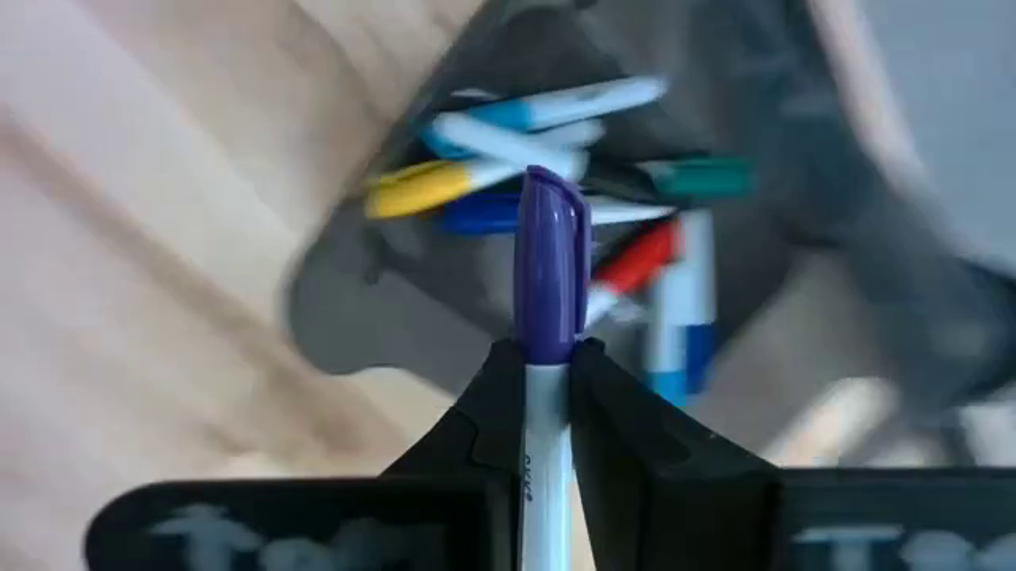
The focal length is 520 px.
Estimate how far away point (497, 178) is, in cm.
19.8
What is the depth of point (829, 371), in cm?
27.4
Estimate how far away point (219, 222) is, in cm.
19.8
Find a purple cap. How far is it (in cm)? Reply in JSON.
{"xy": [551, 238], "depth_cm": 9.7}
